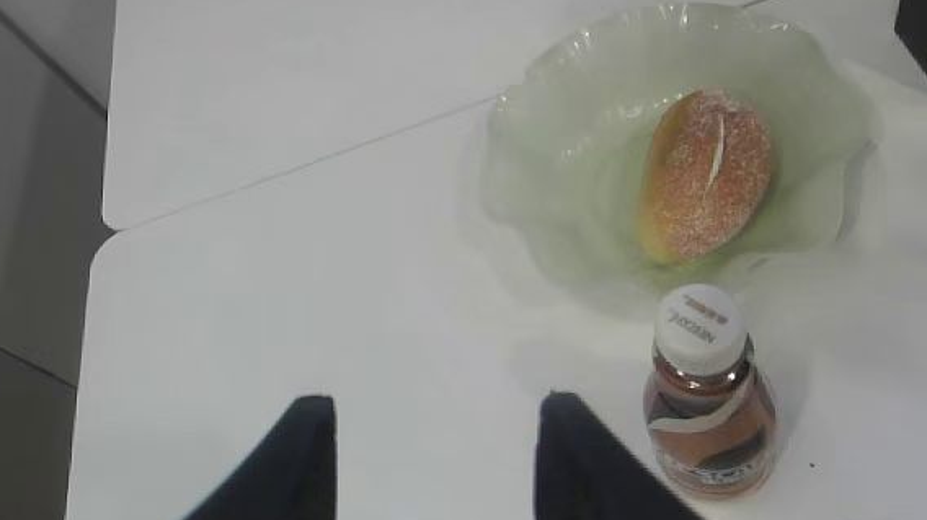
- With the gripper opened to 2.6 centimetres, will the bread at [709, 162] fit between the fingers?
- nope
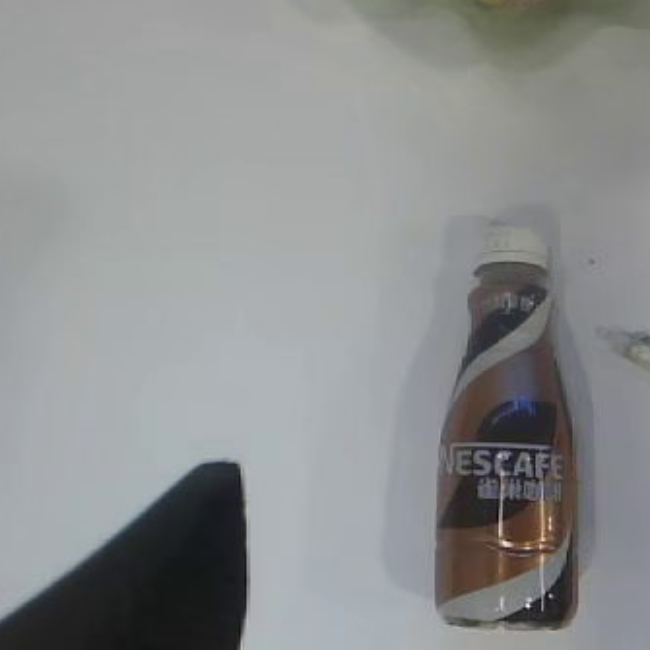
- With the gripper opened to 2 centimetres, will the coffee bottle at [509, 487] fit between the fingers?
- nope
